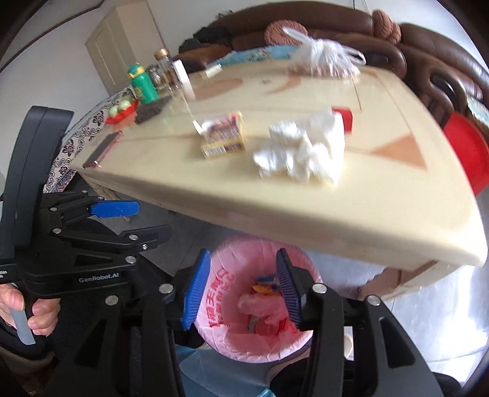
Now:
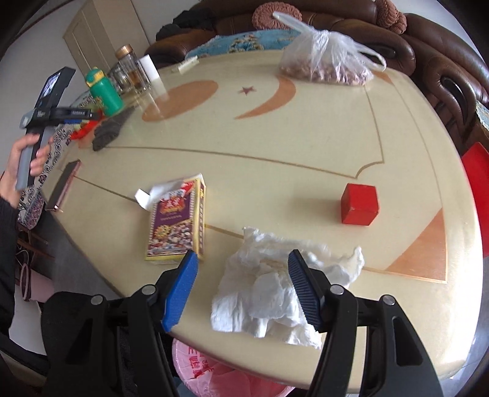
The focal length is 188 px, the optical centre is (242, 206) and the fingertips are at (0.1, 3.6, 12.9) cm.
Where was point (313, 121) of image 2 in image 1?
[313, 94]
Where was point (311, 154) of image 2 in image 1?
[312, 107]
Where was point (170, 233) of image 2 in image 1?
[222, 134]
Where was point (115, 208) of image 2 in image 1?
[166, 144]
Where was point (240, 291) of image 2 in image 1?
[273, 147]
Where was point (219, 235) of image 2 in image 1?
[254, 140]
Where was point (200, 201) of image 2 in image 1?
[241, 123]
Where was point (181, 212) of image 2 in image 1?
[230, 125]
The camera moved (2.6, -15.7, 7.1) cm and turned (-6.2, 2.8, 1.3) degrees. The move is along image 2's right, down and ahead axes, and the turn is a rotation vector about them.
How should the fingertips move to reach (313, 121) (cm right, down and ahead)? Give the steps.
Same point in image 1: (313, 94)
Lens distortion: too large to triangulate
Depth by eye ~ 24.5 cm
Right of the camera ~ 10.6 cm
Down from the camera ~ -12.6 cm
Offset = (right, down, depth) - fingertips = (10.6, -12.6, 24.5) - (0.1, 3.6, 12.9) = (10.5, -16.2, 11.6) cm
Would closing now pinch that exact spot? no
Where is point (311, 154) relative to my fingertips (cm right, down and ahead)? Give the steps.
Same point in image 1: (312, 107)
Lens distortion: too large to triangulate
Depth by eye ~ 21.4 cm
Right of the camera ~ 8.5 cm
Down from the camera ~ -6.4 cm
Offset = (right, down, depth) - fingertips = (8.5, -6.4, 21.4) - (0.1, 3.6, 12.9) = (8.4, -10.0, 8.5) cm
Would closing now pinch that exact spot? no
